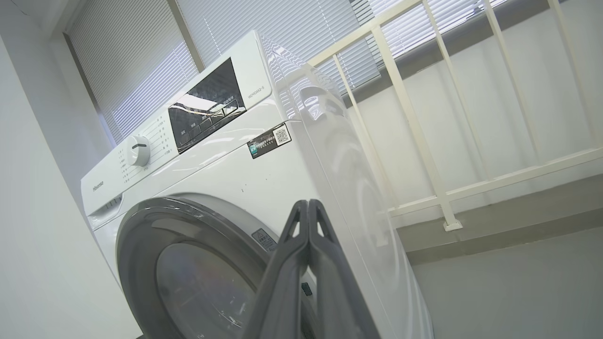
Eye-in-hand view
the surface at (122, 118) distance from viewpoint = 171 cm
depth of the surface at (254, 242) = 33 cm
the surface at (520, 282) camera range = 71 cm
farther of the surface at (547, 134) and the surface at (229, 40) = the surface at (229, 40)
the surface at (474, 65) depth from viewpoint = 92 cm
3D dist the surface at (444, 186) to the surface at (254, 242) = 97 cm
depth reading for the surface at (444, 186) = 102 cm
